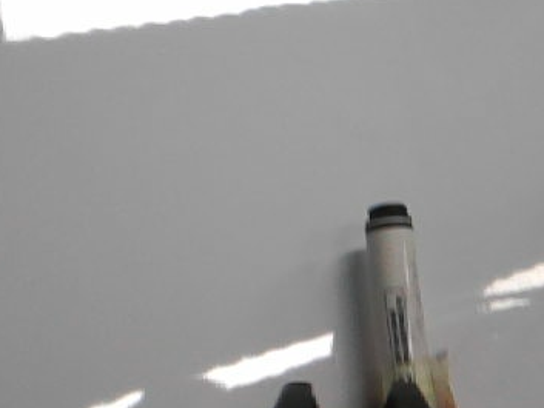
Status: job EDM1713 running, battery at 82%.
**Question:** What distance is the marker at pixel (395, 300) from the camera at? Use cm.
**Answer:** Estimated at 22.4 centimetres.

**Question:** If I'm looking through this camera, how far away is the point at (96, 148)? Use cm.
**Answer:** It's about 23.7 centimetres away.

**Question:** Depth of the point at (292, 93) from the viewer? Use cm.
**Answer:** Estimated at 25.7 centimetres.

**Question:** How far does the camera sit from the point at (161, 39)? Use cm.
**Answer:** Roughly 25.1 centimetres from the viewpoint.

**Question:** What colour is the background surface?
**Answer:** Light grey or white.

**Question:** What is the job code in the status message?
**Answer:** The job code is EDM1713.

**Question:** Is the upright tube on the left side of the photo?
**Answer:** No, it's on the right side.

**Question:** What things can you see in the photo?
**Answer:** A white marker-like tube with a black end, a shiny grey-white surface, and dark gripper tips at the bottom edge.

